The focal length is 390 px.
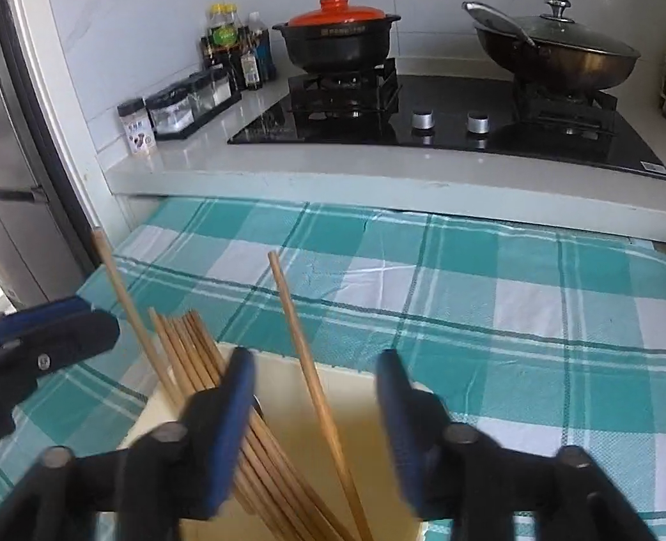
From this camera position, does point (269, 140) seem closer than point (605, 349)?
No

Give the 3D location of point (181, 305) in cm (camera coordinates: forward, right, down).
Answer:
(43.5, -17.7, 4.2)

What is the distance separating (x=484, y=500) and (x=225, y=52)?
3.369ft

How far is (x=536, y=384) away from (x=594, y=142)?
441mm

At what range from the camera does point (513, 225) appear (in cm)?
46.4

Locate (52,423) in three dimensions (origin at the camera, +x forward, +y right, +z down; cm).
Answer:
(31.4, -29.2, 16.6)

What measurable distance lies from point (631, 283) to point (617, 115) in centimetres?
45.6

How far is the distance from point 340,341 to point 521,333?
0.18m

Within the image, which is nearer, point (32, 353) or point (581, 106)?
point (32, 353)

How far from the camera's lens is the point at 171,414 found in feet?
0.67

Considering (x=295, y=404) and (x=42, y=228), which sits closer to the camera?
(x=295, y=404)

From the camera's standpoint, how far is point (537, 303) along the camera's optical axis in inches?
14.74

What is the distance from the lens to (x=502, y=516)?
5.8 centimetres

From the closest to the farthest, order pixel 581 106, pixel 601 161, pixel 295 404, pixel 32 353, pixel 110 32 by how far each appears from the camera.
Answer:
1. pixel 32 353
2. pixel 295 404
3. pixel 601 161
4. pixel 581 106
5. pixel 110 32

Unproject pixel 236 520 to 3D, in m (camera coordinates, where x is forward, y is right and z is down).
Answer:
(0.242, -0.068, 0.186)

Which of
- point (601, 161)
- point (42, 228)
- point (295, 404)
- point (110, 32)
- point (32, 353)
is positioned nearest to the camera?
point (32, 353)

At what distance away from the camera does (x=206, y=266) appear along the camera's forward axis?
485mm

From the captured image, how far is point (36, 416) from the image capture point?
1.043 ft

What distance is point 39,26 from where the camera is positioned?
0.42 meters

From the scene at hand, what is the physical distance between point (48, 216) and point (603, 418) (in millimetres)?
1033

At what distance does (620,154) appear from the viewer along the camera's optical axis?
47.7 centimetres

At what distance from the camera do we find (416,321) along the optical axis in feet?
1.25

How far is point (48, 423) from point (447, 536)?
1.286 ft
